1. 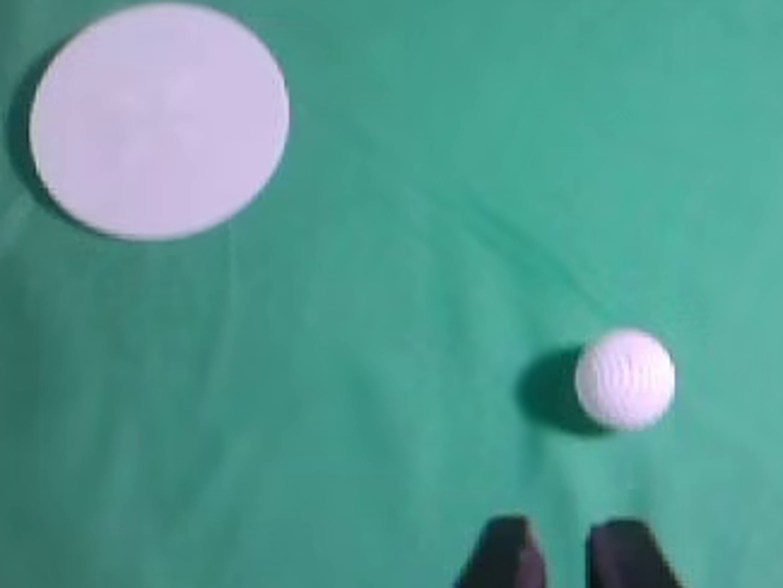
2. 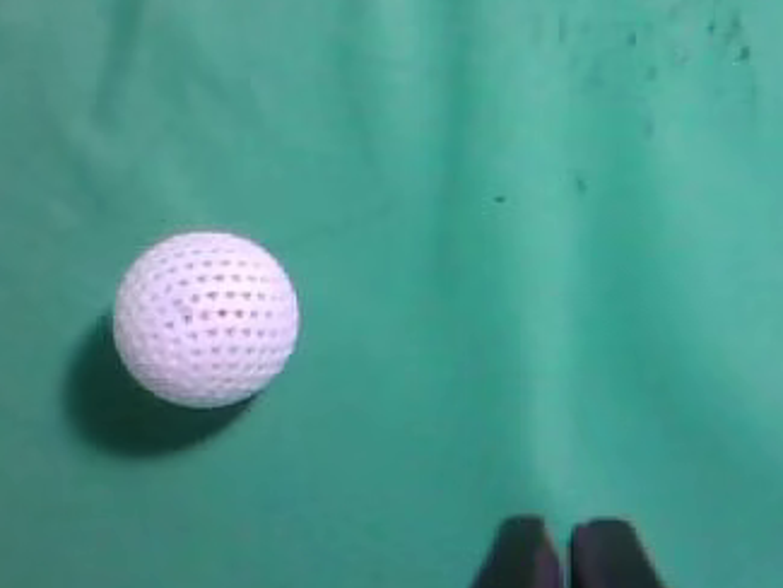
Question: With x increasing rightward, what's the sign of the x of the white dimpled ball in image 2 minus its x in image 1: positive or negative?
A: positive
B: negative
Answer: B

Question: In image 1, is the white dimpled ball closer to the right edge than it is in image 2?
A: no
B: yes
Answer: B

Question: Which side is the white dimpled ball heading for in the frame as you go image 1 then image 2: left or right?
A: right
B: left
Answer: B

